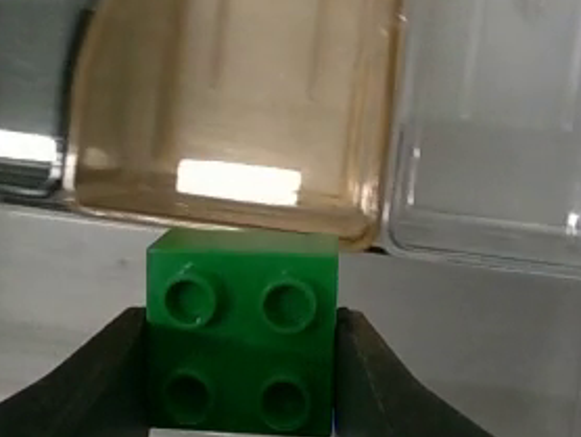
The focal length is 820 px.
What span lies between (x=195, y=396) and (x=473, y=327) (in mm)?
147

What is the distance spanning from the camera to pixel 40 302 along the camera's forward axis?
0.275 meters

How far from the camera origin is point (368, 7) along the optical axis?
0.861 ft

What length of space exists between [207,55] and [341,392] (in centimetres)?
16.5

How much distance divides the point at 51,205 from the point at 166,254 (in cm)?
8.4

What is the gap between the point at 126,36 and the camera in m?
0.246

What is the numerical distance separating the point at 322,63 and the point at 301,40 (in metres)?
0.010

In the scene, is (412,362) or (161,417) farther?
(412,362)

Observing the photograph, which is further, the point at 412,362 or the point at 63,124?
the point at 412,362

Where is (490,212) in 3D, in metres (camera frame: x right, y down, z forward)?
(0.063, -0.002, 0.263)

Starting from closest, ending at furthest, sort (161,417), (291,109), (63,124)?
(161,417) < (63,124) < (291,109)

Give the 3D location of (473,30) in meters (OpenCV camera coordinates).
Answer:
(0.058, -0.060, 0.261)

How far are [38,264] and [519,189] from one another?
0.525 ft

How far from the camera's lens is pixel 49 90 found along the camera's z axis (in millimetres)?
271

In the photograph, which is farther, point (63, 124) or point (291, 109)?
point (291, 109)

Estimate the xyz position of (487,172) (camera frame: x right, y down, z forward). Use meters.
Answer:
(0.063, -0.015, 0.263)

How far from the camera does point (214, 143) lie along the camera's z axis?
0.268 meters

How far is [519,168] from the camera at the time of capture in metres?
0.262

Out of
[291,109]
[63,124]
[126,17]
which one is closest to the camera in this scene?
[63,124]

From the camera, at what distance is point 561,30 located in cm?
25.9

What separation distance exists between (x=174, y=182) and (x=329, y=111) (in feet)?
0.181

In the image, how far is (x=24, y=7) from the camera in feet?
0.887

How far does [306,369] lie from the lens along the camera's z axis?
13.7 centimetres
